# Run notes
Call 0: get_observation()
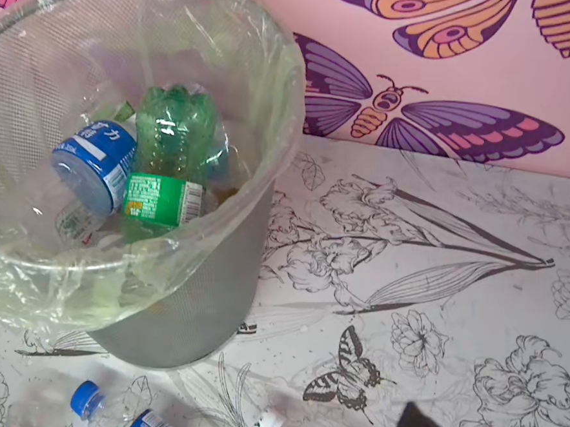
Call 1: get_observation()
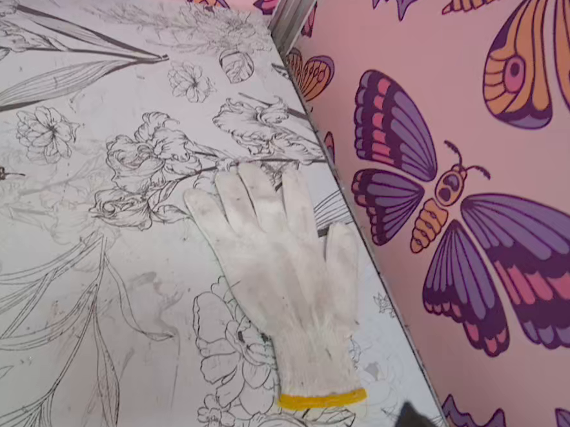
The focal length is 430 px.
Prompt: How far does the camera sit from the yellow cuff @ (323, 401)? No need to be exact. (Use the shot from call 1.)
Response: roughly 0.33 metres

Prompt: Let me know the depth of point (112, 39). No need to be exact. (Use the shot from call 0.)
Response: roughly 0.37 metres

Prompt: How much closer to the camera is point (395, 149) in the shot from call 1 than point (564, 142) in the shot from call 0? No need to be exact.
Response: 0.10 metres

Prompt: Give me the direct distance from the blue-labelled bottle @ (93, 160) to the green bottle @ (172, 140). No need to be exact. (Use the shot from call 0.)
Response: roughly 0.06 metres

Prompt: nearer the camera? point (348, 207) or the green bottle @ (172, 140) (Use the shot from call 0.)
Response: the green bottle @ (172, 140)

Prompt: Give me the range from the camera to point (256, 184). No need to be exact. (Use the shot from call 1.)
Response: roughly 0.43 metres

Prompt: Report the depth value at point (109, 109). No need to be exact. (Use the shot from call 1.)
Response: roughly 0.40 metres

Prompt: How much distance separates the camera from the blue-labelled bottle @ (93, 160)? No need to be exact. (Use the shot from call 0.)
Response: roughly 0.29 metres

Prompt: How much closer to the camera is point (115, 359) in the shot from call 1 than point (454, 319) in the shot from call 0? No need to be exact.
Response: 0.24 metres

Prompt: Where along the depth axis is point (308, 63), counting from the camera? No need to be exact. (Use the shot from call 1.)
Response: roughly 0.62 metres

